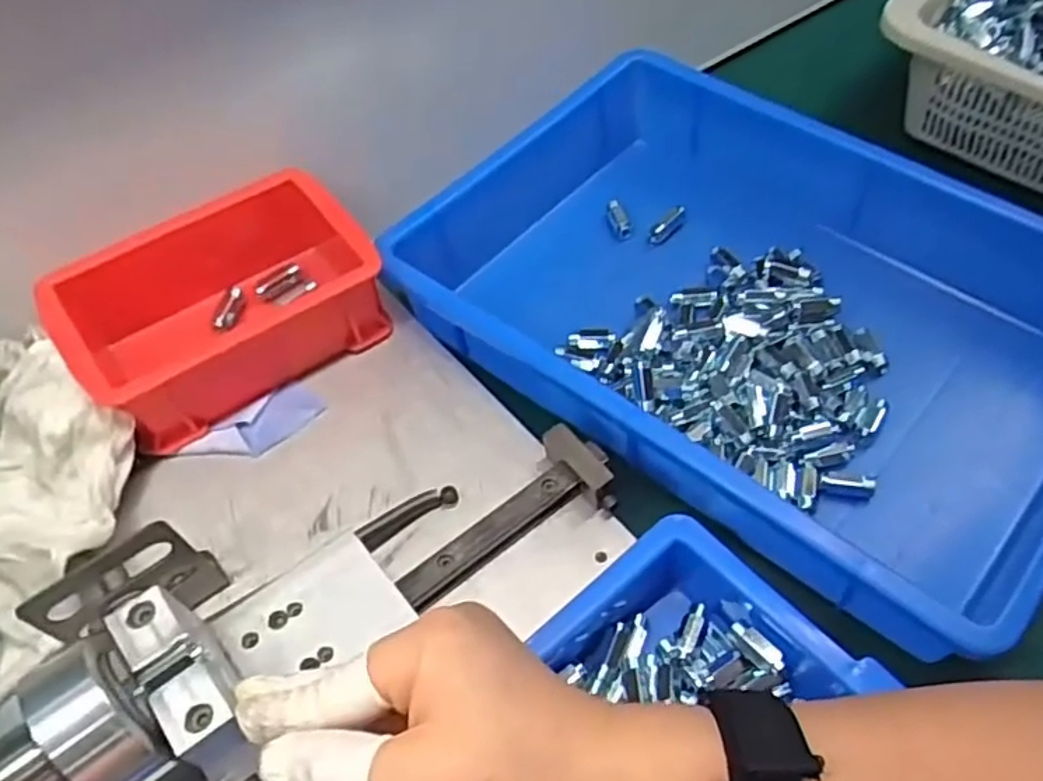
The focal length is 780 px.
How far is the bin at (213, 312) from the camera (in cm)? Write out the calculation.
Edges: (76, 381), (363, 229)
True size ≈ 17.3 cm
Apparent size = sqrt((363 - 76)^2 + (381 - 229)^2) = 325 px
Distance from the camera = focal length * true size / apparent size = 780 * 17.3 / 325 = 41.5 cm
